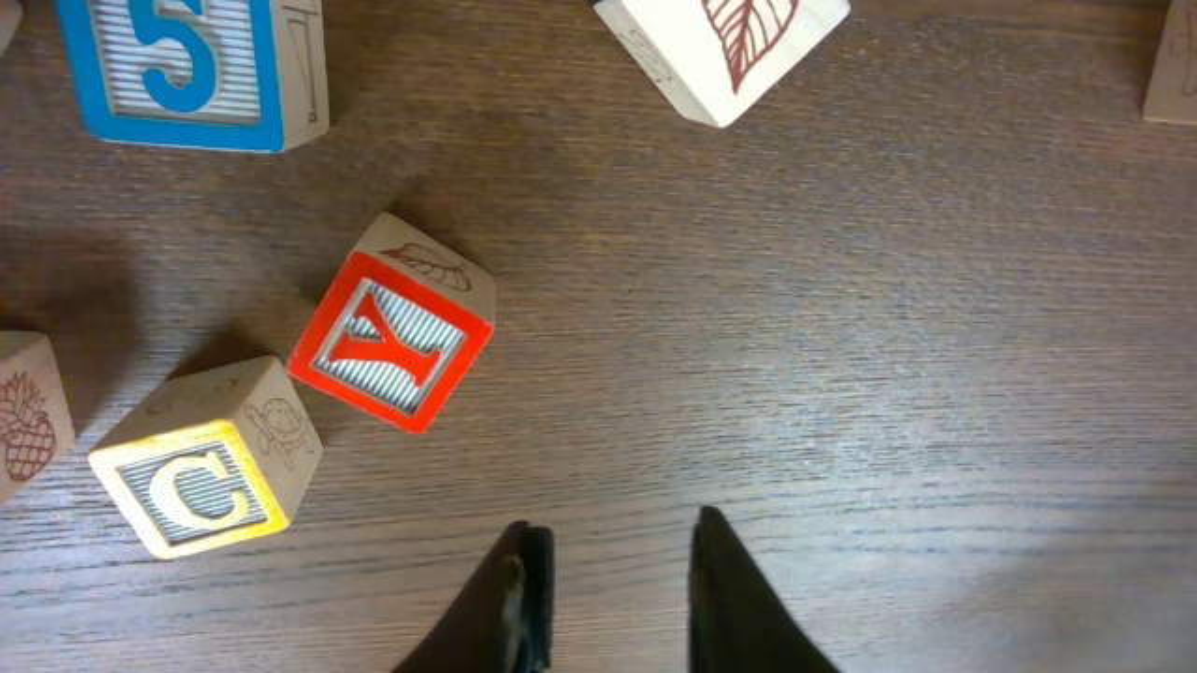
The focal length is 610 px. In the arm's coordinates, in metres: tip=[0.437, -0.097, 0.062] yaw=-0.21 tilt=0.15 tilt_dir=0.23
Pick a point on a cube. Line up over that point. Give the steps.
Cube: pixel (401, 328)
Spot straight below the gripper: (558, 362)
Gap right in the image ≈ -0.033 m
Gap up in the image ≈ 0.024 m
Image right, in the arm's axes = (cos(yaw), sin(yaw)) = (cos(-0.21), sin(-0.21)) = (0.978, -0.208)
Image up, in the arm's axes = (-sin(yaw), cos(yaw)) = (0.208, 0.978)
Move = gap right × image right + gap up × image up = -0.033 × (0.978, -0.208) + 0.024 × (0.208, 0.978) = (-0.027, 0.030) m
Target = tip + move = (0.437, -0.097) + (-0.027, 0.030) = (0.410, -0.067) m
Length of the move = √((-0.027)² + 0.030²) = 0.040 m
Lined up before the move (within 0.02 m)? 0.040 ≥ 0.02, so no
